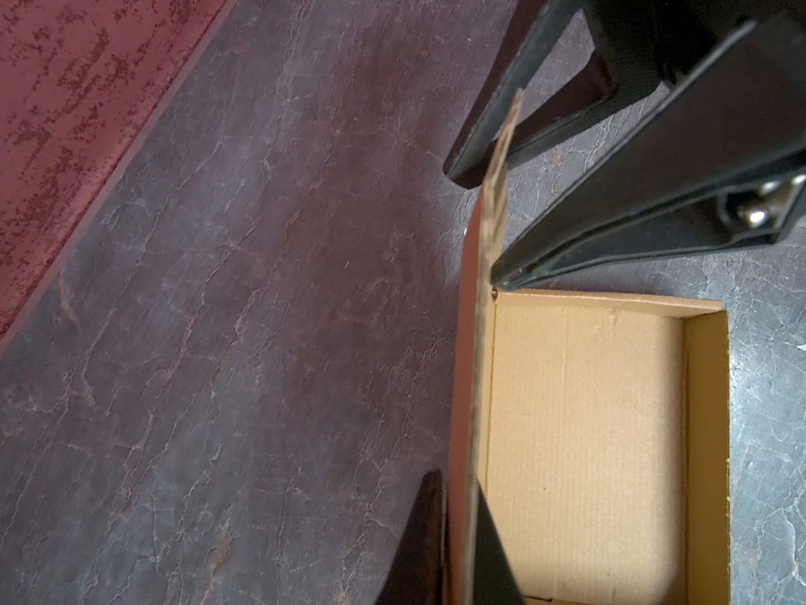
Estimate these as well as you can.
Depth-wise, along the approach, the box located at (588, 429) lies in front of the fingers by 12.1 centimeters.
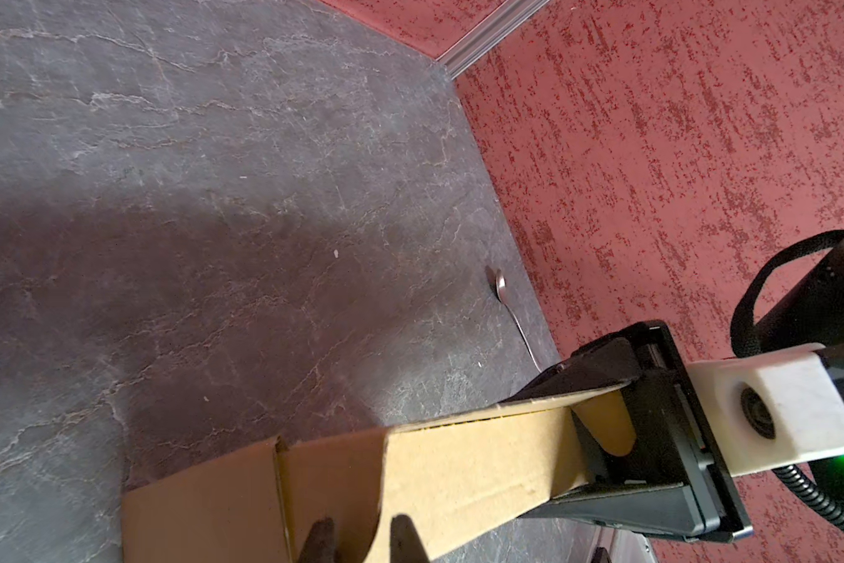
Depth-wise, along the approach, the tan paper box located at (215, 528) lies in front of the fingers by 3.2 centimeters.
